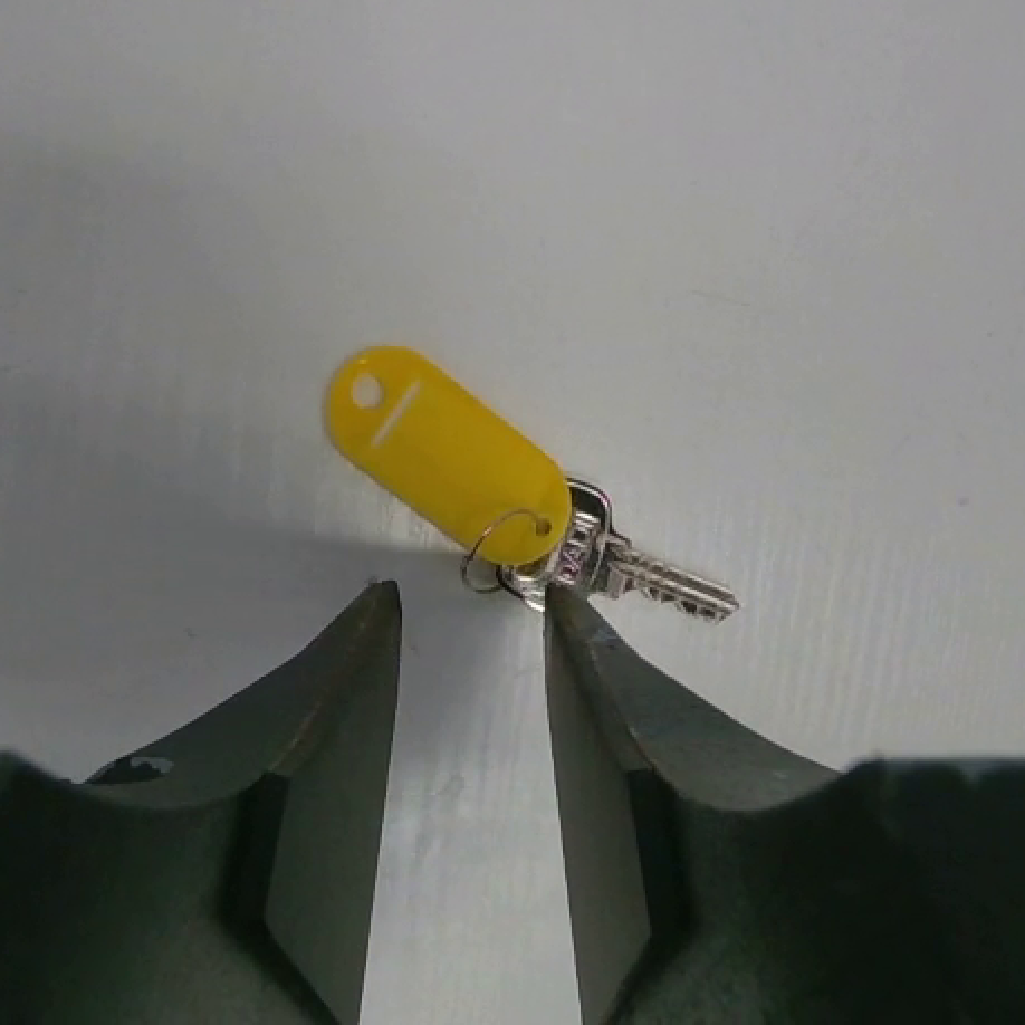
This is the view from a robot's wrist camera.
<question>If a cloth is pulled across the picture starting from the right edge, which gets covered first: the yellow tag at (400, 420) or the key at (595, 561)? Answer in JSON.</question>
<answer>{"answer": "the key"}</answer>
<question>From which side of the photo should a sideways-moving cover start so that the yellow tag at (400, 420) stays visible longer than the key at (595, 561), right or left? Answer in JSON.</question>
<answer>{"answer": "right"}</answer>
